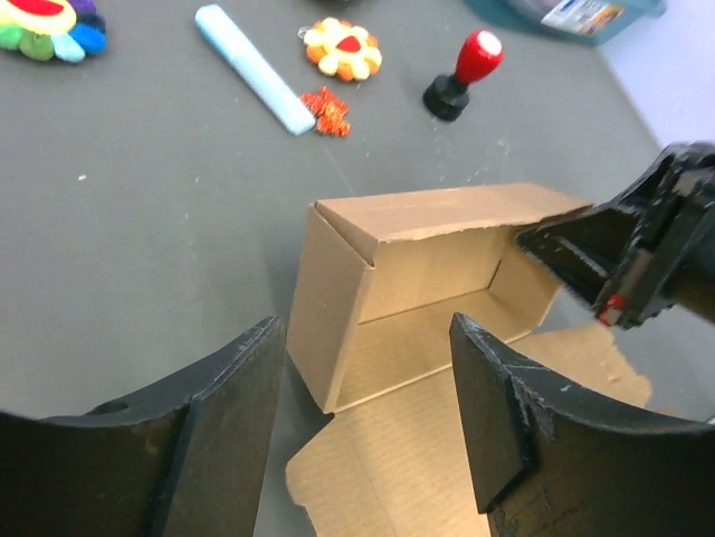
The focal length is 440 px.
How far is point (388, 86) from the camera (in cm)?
40.5
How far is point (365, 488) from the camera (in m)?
0.214
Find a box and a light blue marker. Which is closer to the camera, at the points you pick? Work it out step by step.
Box: pixel (393, 262), depth ≈ 26.2 cm
Light blue marker: pixel (217, 27), depth ≈ 32.2 cm
Depths: 26.2 < 32.2
Closer: box
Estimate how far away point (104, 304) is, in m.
0.227
